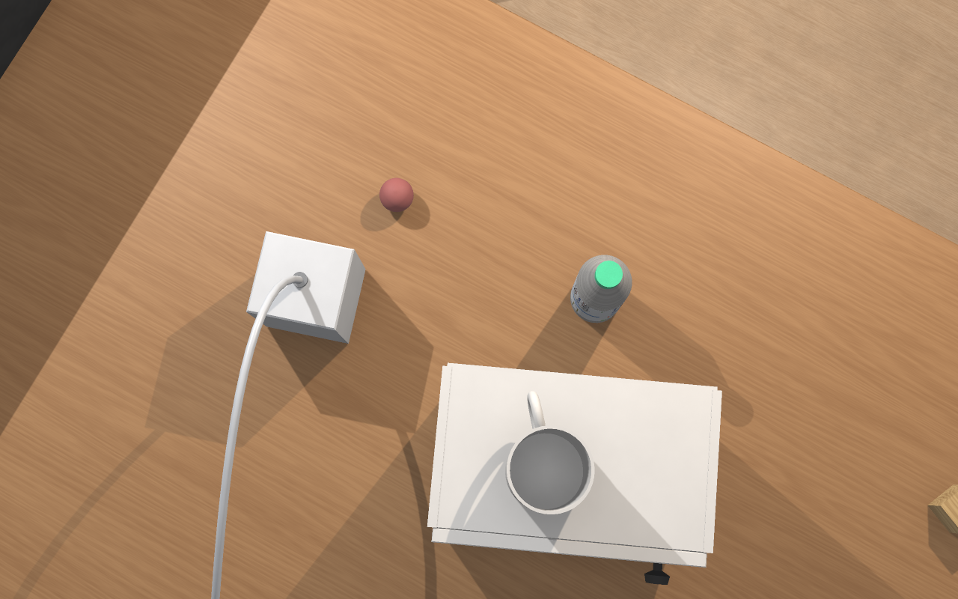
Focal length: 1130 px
the bottle at x=600, y=288 z distance from camera (feet) = 4.2
the mug at x=548, y=466 depth estimate (feet) = 3.7
nearest to cam (pixel x=608, y=19|the ball at x=396, y=195) = ball at x=396, y=195
straight-line distance the bottle at x=600, y=288 to the ball at x=396, y=195 (feet) = 1.0
depth of pixel x=421, y=474 (feet) = 4.5
